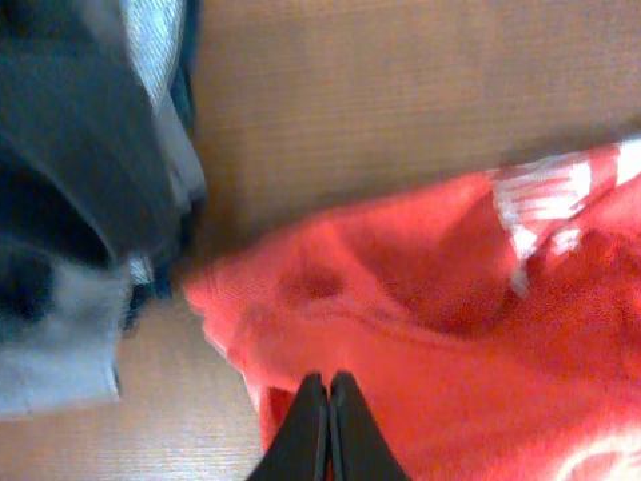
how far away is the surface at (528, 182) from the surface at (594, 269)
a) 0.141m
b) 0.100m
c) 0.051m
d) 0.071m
c
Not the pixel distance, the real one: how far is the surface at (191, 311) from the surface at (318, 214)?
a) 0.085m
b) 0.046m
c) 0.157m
a
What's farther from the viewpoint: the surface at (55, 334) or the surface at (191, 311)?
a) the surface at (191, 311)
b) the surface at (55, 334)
a
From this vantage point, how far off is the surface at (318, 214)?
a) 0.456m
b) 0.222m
b
